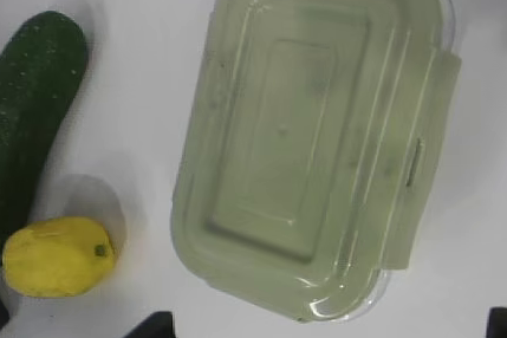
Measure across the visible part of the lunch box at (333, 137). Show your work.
Actual size ≈ 10.5 cm
Endpoints: (192, 108), (438, 160)
Size in pixels = √((438 - 192)² + (160 - 108)²) = 251 px
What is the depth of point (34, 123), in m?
0.336
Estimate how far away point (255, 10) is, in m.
0.230
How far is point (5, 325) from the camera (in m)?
0.387
